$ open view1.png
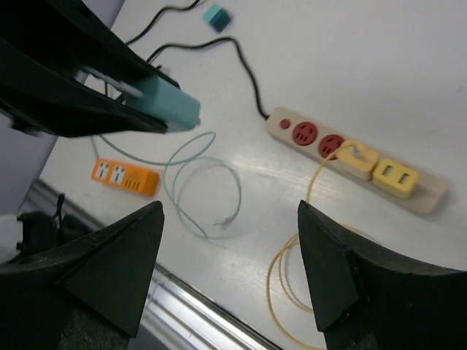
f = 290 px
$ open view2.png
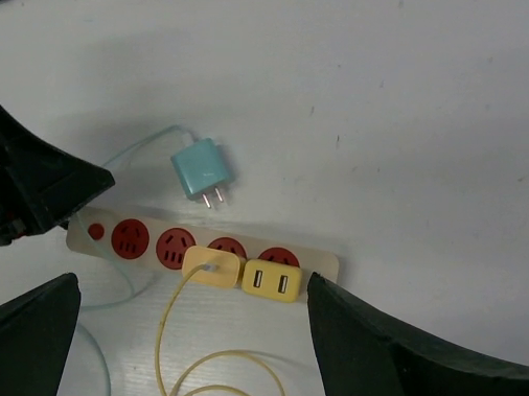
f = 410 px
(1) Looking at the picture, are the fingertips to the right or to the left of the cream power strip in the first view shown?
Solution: left
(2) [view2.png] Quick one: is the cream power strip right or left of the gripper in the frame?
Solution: left
